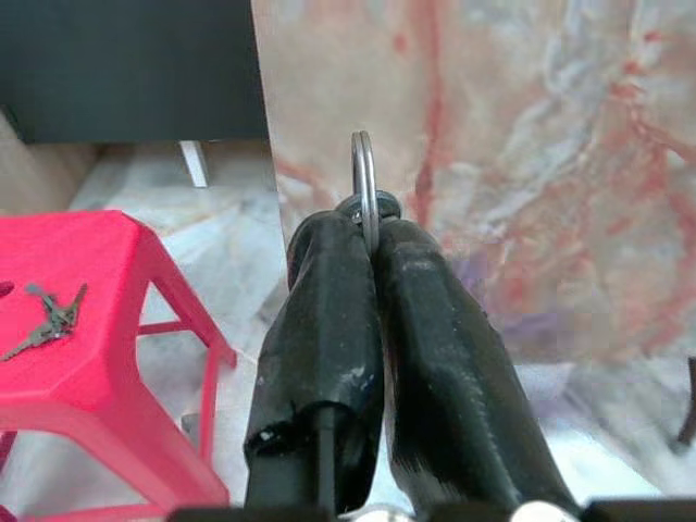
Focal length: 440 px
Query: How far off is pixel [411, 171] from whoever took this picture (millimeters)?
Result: 403 millimeters
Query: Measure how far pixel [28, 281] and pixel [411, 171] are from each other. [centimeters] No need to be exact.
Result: 45 centimeters
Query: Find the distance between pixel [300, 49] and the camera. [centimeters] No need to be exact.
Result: 33 centimeters
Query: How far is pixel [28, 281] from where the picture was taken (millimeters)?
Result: 496 millimeters
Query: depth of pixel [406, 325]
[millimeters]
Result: 61 millimeters
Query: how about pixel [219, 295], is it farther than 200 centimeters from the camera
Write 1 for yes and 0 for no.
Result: 0
